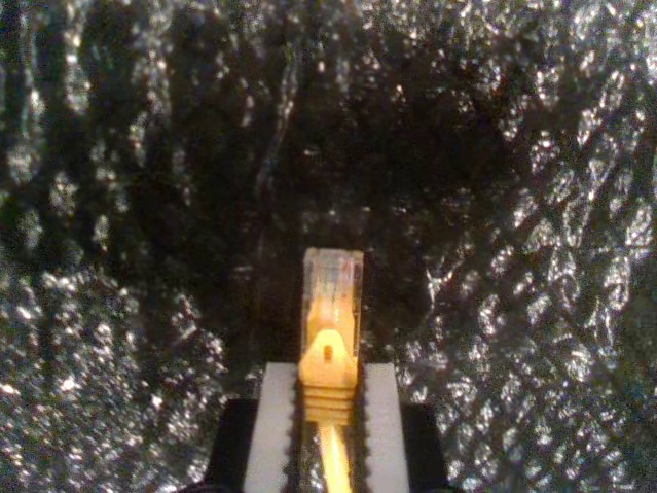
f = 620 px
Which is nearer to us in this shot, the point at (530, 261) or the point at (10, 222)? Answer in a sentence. The point at (10, 222) is closest.
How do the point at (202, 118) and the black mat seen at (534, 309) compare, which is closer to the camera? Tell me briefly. Going with the point at (202, 118).
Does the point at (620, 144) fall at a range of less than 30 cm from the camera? yes
